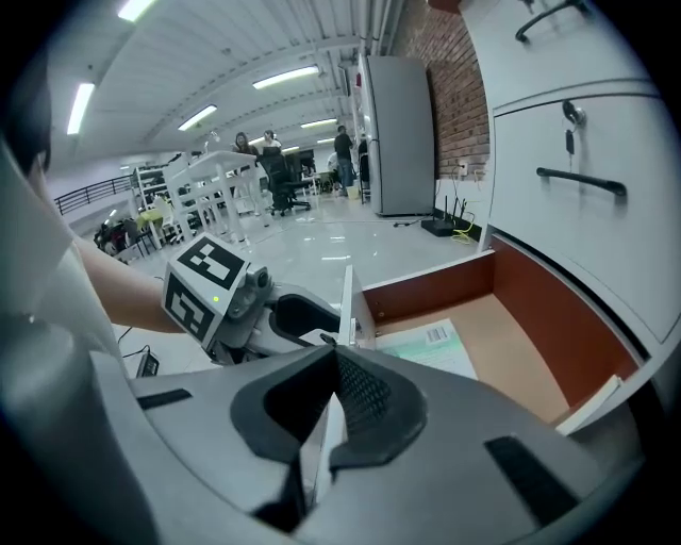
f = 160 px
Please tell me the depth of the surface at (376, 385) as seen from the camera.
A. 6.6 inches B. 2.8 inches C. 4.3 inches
B.
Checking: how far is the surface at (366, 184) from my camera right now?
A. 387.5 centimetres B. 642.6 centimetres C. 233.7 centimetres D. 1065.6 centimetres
C.
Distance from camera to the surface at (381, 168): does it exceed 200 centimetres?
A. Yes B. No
B.
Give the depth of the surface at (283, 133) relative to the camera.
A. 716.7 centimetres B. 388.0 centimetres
B.
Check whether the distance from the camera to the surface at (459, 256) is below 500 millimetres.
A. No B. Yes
A.
